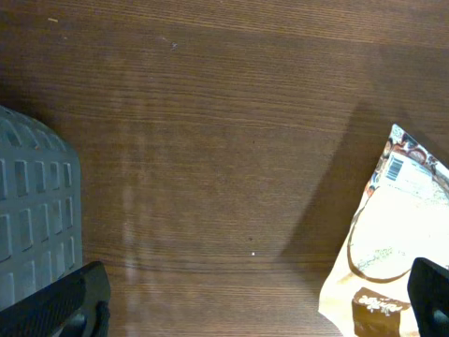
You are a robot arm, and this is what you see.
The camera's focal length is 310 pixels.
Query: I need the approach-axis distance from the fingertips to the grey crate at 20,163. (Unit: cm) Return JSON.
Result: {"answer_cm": 12.2}
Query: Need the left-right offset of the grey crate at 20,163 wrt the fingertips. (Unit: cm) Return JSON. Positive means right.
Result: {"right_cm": -17.1}
